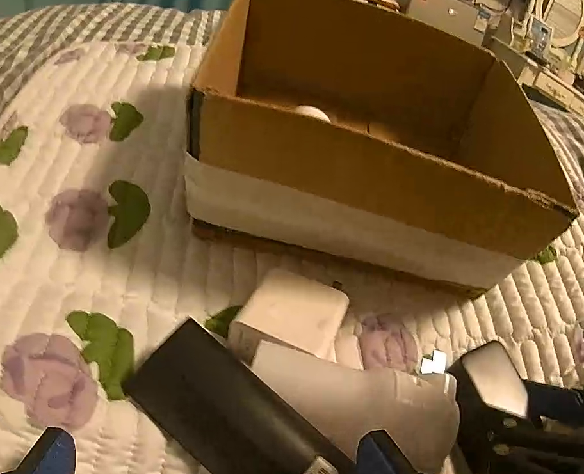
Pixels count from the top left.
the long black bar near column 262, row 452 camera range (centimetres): 13
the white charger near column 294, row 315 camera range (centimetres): 19
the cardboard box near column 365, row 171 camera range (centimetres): 18
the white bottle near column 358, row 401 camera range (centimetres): 15
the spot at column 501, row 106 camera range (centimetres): 28
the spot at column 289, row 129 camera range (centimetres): 16
